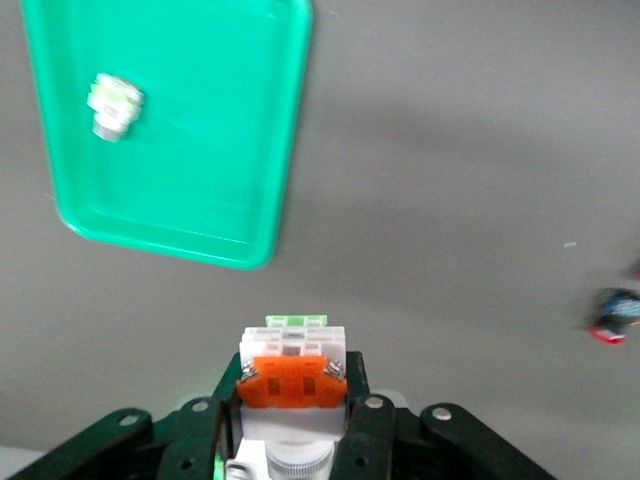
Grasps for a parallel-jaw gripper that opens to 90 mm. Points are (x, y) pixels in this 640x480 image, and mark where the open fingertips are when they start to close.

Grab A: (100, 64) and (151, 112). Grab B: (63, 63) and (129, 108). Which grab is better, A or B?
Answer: A

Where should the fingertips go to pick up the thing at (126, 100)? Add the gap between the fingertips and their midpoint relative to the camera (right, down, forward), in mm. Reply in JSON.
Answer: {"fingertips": [[86, 82], [150, 125]], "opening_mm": 75, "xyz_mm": [-225, -154, 425]}

